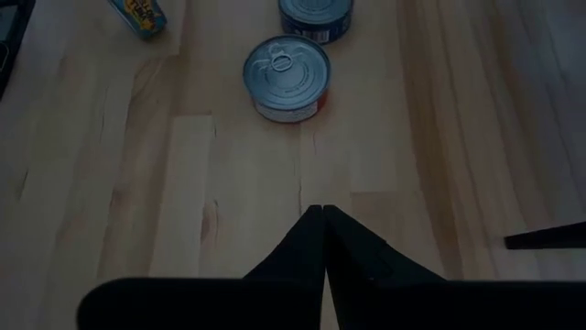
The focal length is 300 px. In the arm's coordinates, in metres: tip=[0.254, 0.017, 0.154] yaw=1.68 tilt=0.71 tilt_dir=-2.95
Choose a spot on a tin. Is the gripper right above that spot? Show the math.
Tin: at (145, 27)
Where the gripper would land: (318, 250)
Gap right in the image: about -0.189 m
Gap up in the image: about 0.239 m
Image right, in the arm's axes = (cos(yaw), sin(yaw)) = (cos(1.68), sin(1.68)) = (-0.109, 0.994)
Image up, in the arm's axes = (-sin(yaw), cos(yaw)) = (-0.994, -0.109)
Move = gap right * image right + gap up * image up = -0.189 * (-0.109, 0.994) + 0.239 * (-0.994, -0.109) = (-0.217, -0.214) m
New position = tip + move = (0.254, 0.017) + (-0.217, -0.214) = (0.037, -0.197) m
Distance to move = sqrt((-0.217)^2 + (-0.214)^2) = 0.305 m
Lined up (within 0.02 m)? 0.305 >= 0.02, so no
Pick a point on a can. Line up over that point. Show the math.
Can: at (287, 70)
Where the gripper would land: (318, 250)
Gap right in the image: about -0.026 m
Gap up in the image: about 0.167 m
Image right, in the arm's axes = (cos(yaw), sin(yaw)) = (cos(1.68), sin(1.68)) = (-0.109, 0.994)
Image up, in the arm's axes = (-sin(yaw), cos(yaw)) = (-0.994, -0.109)
Move = gap right * image right + gap up * image up = -0.026 * (-0.109, 0.994) + 0.167 * (-0.994, -0.109) = (-0.163, -0.044) m
New position = tip + move = (0.254, 0.017) + (-0.163, -0.044) = (0.091, -0.027) m
Distance to move = sqrt((-0.163)^2 + (-0.044)^2) = 0.169 m
Lined up already (within 0.02 m)? 0.169 >= 0.02, so no
